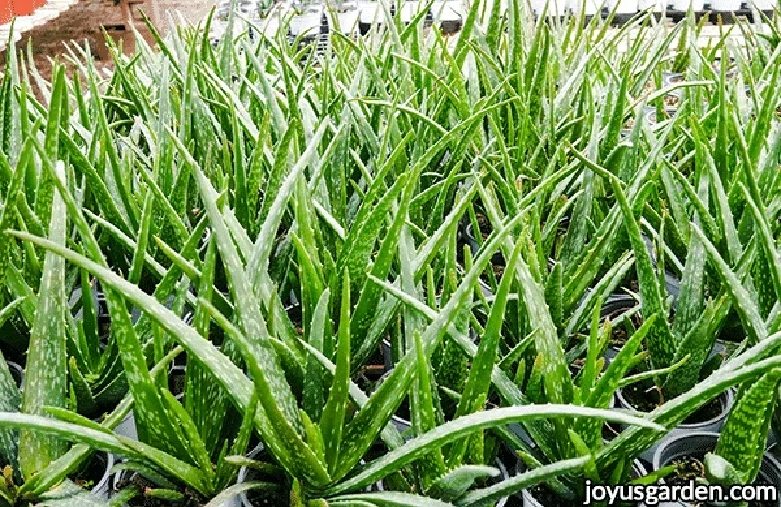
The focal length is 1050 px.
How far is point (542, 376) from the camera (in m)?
1.00
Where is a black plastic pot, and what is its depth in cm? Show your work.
Position in the image: (686, 425)
Edge pixels: (620, 407), (728, 413)
Size in the image = sqrt((728 - 620)**2 + (413 - 407)**2) = 108 px
True size ~ 11.1 cm
Depth = focal length * true size / size in the image = 1050 * 11.1 / 108 = 107.9 cm
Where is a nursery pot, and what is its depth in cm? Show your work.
Position in the image: (540, 503)
Edge pixels: (521, 494), (646, 471)
Size in the image = sqrt((646 - 521)**2 + (494 - 471)**2) = 127 px
True size ~ 11.9 cm
Depth = focal length * true size / size in the image = 1050 * 11.9 / 127 = 98.4 cm
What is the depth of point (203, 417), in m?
0.97
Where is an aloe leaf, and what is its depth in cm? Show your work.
Position in the image: (470, 428)
Edge pixels: (324, 493), (663, 428)
Size in the image = sqrt((663 - 324)**2 + (493 - 428)**2) = 345 px
True size ~ 28.8 cm
Depth = focal length * true size / size in the image = 1050 * 28.8 / 345 = 87.7 cm
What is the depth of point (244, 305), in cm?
93.3
